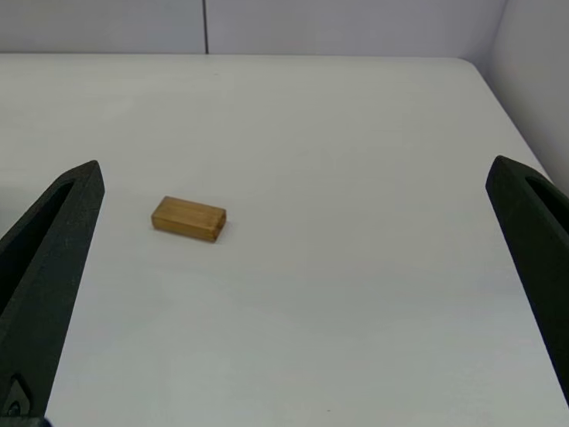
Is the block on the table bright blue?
No, it's brown.

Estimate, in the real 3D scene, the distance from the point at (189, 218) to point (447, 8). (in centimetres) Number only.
45.1

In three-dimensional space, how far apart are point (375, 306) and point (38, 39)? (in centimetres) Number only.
57.2

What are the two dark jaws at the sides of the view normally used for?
They are used to grip and pick up objects.

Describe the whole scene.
A small brown wooden-looking block lies on a mostly empty white tabletop, left of the middle of the view. Dark gripper fingers reach in from the left and right edges. Pale grey panels stand behind the table and along its right side.

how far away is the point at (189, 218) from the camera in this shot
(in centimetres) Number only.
40.0

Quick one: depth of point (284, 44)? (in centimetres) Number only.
66.1

